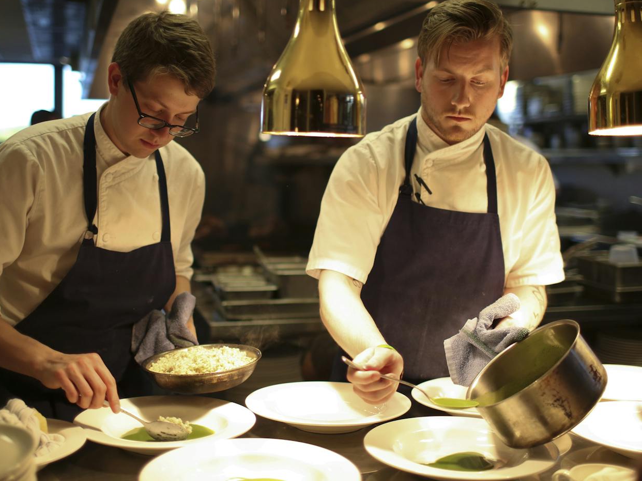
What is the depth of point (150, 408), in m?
1.390
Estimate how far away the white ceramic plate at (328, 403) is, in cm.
145.3
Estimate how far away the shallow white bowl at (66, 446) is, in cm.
123.1
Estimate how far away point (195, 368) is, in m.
1.466
